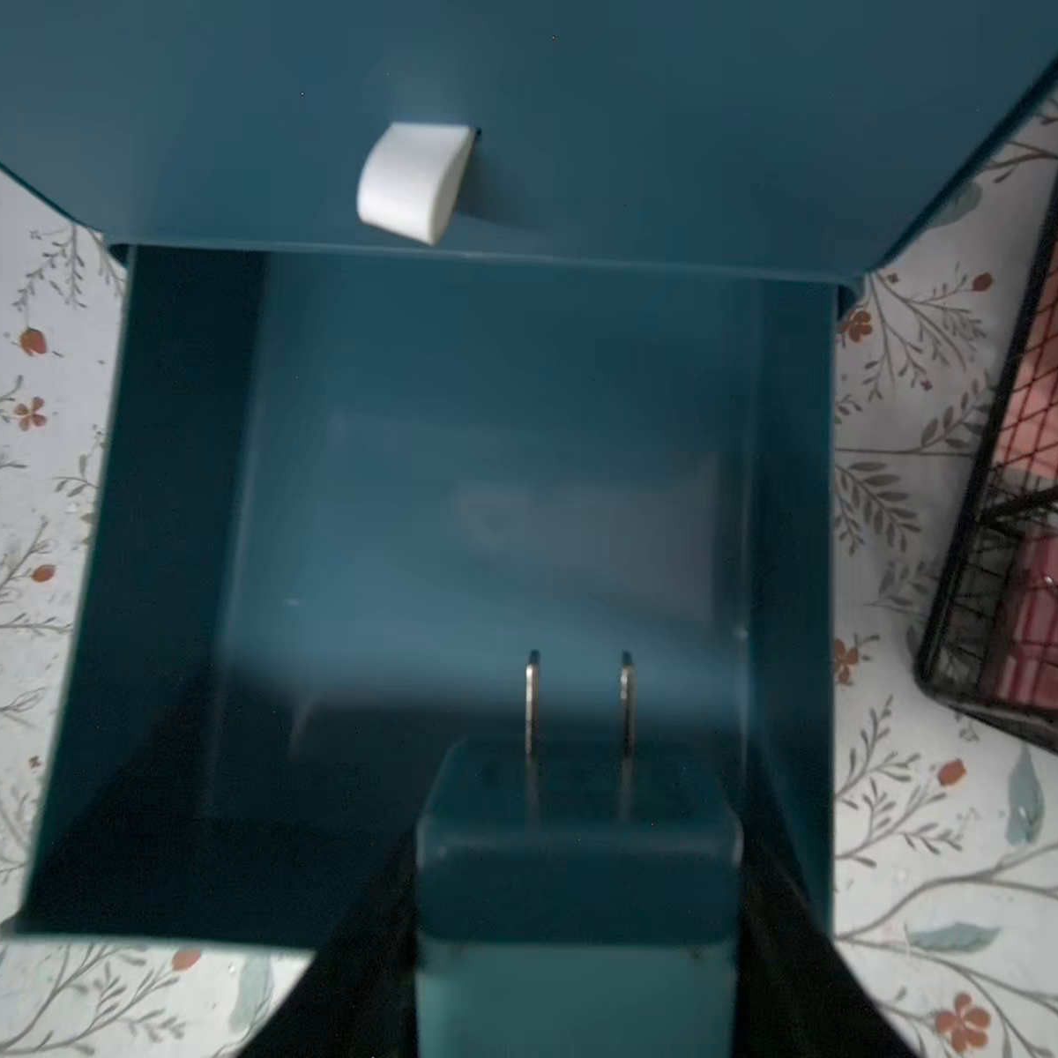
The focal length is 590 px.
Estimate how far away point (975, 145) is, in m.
0.10
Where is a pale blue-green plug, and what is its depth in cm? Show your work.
Position in the image: (571, 925)
Endpoints: (416, 854), (740, 856)
Apparent size = sqrt((740 - 416)^2 + (856 - 854)^2) = 324 px
True size: about 3.9 cm
Distance from the camera = focal length * true size / apparent size = 590 * 3.9 / 324 = 7.1 cm
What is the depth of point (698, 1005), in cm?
7.3
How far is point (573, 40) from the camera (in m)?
0.08
